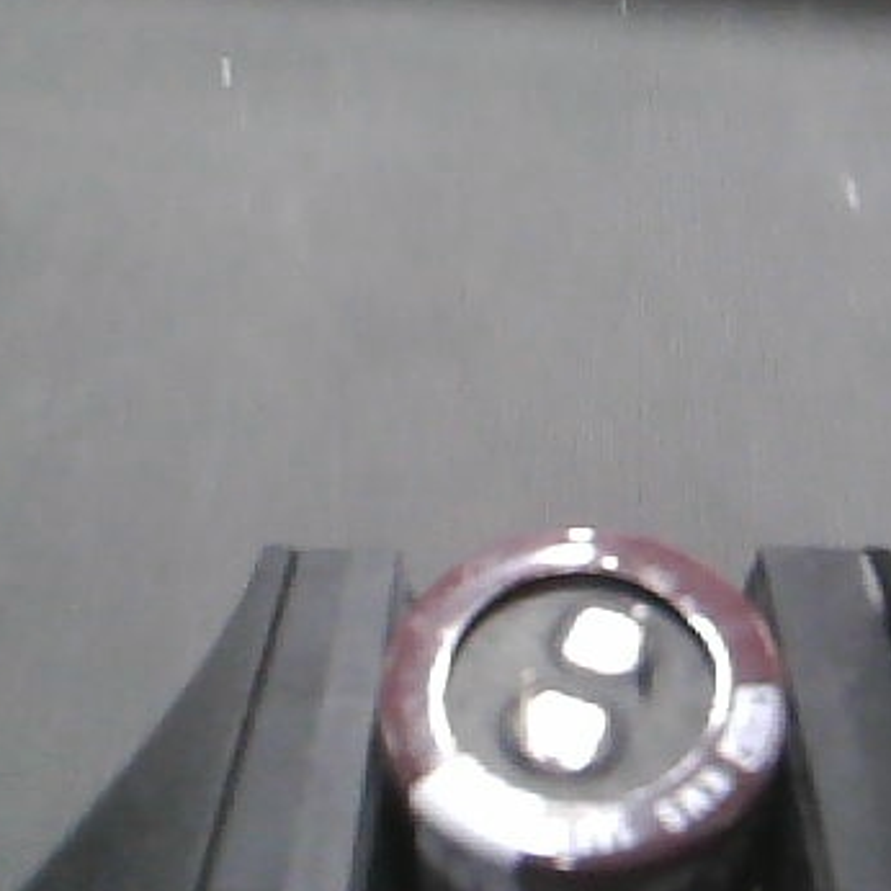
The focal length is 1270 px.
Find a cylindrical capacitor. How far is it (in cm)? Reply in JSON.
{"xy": [585, 722], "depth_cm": 8.9}
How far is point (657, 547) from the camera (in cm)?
10.1
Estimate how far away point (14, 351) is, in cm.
48.8
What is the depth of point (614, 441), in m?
0.472
